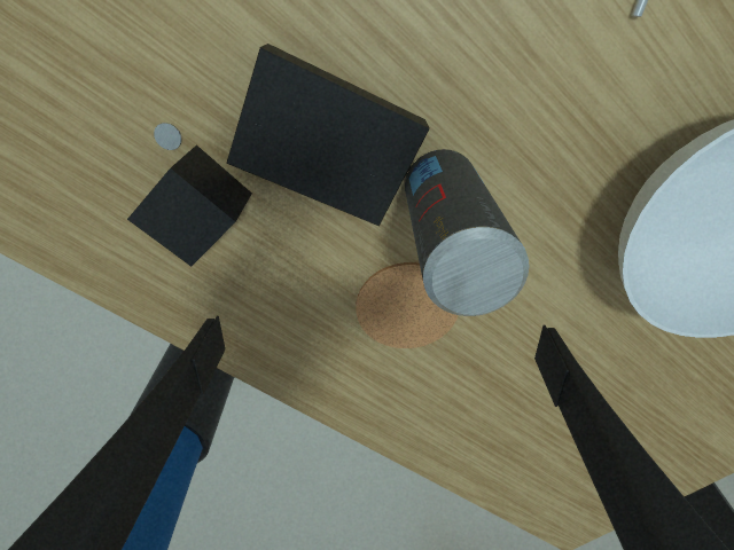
Input: Looking at this photo, what's the depth of the coaster located at [400, 308]? Round it. Tell me briefly.
Output: 39 centimetres or so.
Input: Looking at this photo, what's the depth of the box located at [323, 136]? Round it. Tell me briefly.
Output: 29 centimetres or so.
Input: Looking at this photo, what's the depth of the can located at [462, 237]? Round it. Tell me briefly.
Output: 21 centimetres or so.
Input: Looking at this photo, what's the depth of the bowl located at [685, 240]? Round it. Tell me briefly.
Output: 36 centimetres or so.
Input: Looking at this photo, what's the depth of the cube located at [192, 206]? Round it. Tell me briefly.
Output: 29 centimetres or so.
Input: Looking at this photo, what's the depth of the coin located at [168, 136]? Round it. Tell me briefly.
Output: 31 centimetres or so.
